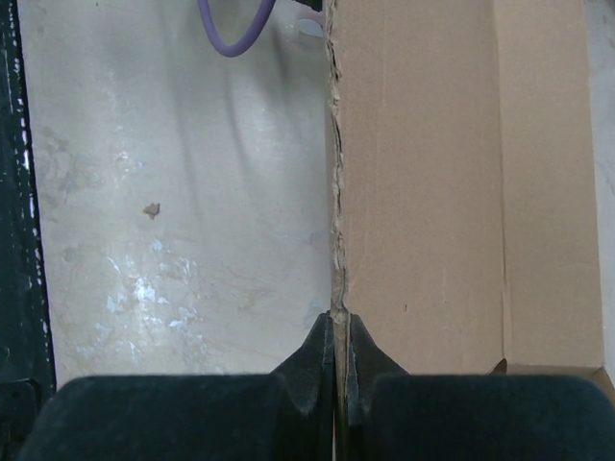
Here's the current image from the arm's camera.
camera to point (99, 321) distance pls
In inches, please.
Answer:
About 16.2in.
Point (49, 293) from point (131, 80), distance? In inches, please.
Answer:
About 8.7in.
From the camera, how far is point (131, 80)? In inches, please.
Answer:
About 17.0in.
